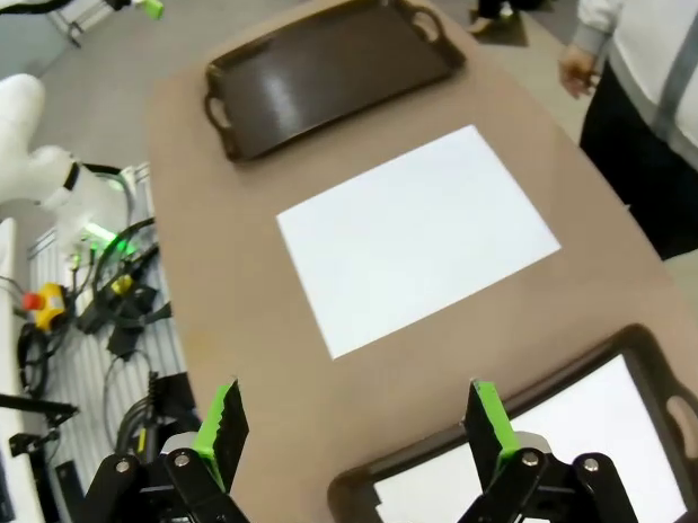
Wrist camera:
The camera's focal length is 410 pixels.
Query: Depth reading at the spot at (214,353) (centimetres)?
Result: About 48.1 centimeters.
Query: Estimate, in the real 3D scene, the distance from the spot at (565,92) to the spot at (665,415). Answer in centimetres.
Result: About 165.6 centimeters.
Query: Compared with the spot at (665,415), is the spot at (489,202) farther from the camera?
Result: Yes.
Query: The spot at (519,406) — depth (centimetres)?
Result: About 37.7 centimeters.
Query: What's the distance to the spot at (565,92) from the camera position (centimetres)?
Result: About 154.6 centimeters.
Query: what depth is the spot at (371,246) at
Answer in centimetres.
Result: About 48.9 centimeters.
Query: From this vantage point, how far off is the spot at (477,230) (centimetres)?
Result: About 46.8 centimeters.
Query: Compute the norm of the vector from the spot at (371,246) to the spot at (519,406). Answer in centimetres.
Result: About 25.0 centimeters.
